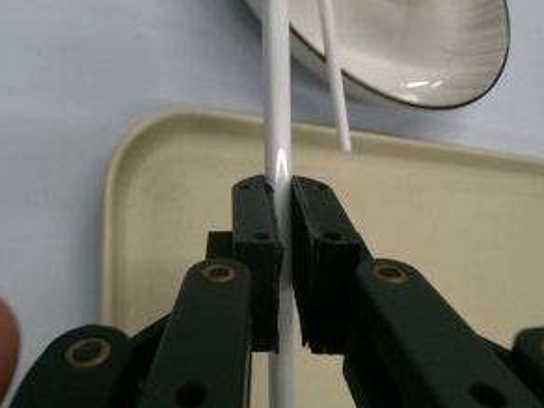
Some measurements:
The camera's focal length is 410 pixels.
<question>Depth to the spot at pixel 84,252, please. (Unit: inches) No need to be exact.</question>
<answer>Estimated at 5 inches.</answer>
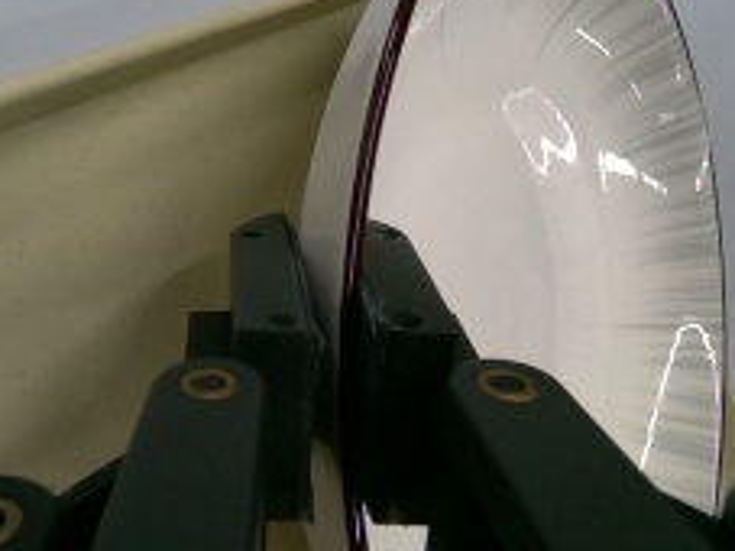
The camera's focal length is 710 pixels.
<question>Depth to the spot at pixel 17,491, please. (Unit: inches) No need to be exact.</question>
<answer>Estimated at 2 inches.</answer>
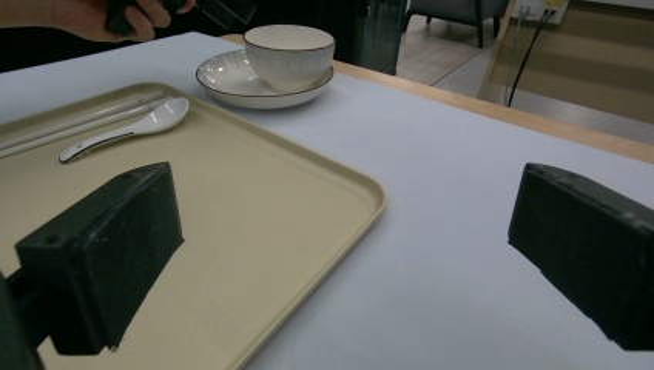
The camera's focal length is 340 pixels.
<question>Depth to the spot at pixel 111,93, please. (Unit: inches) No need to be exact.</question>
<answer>Estimated at 16 inches.</answer>
